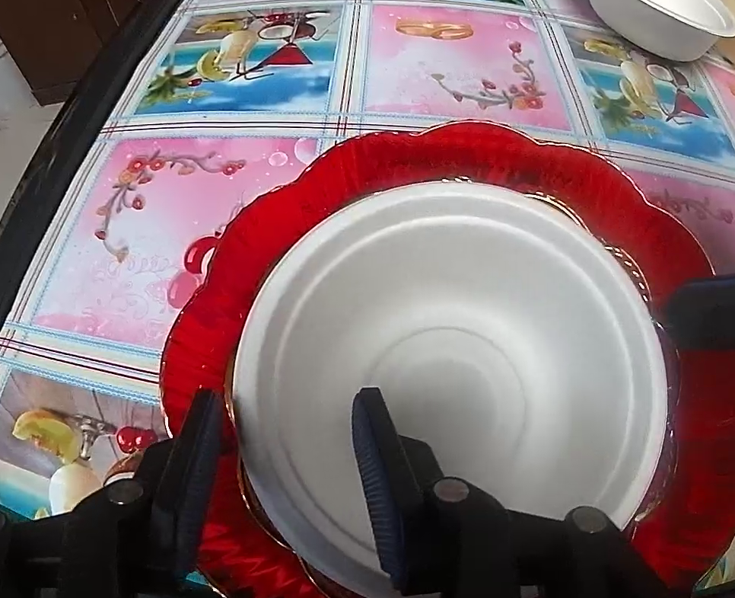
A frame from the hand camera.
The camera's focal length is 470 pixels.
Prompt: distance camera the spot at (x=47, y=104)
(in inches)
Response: 53.9 inches.

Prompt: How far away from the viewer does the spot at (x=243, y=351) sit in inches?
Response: 5.1 inches.

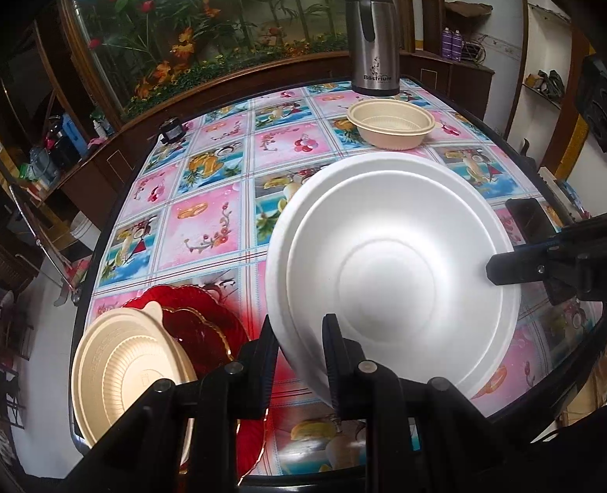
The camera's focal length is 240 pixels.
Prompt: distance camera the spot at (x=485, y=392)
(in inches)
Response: 5.3 inches.

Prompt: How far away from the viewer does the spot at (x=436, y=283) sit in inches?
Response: 5.9 inches.

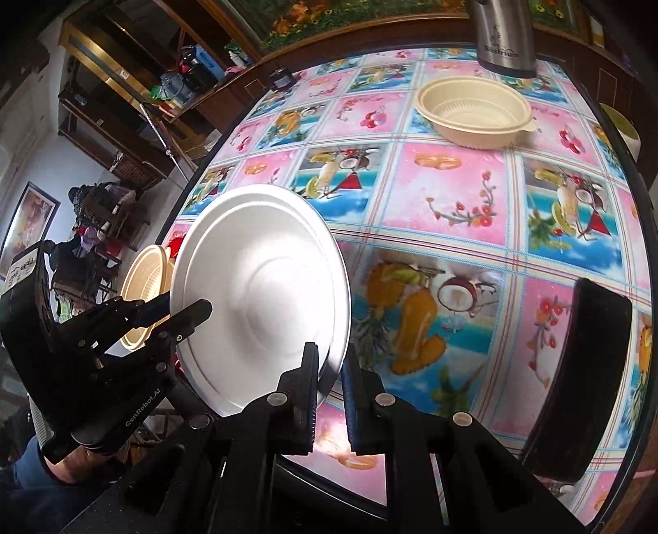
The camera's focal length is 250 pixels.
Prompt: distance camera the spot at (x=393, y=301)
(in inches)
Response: 8.2 inches.

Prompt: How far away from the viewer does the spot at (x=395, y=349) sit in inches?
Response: 7.5 inches.

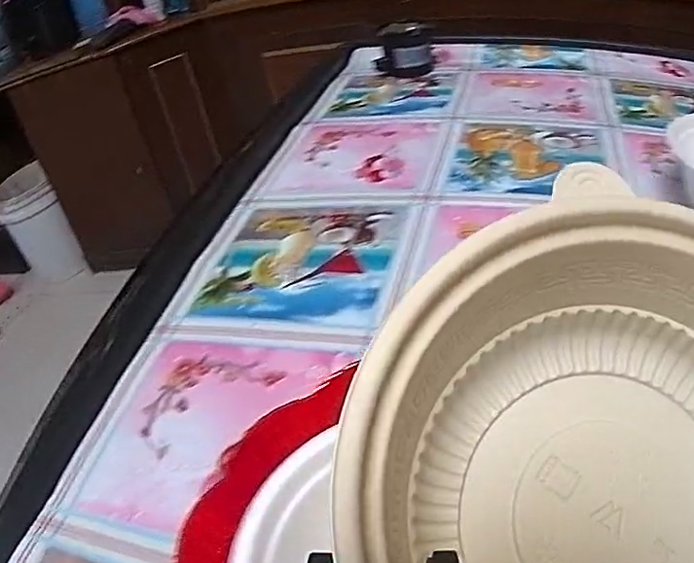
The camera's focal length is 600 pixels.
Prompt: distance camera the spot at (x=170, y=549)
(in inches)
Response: 9.6 inches.

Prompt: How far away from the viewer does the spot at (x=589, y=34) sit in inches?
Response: 48.5 inches.

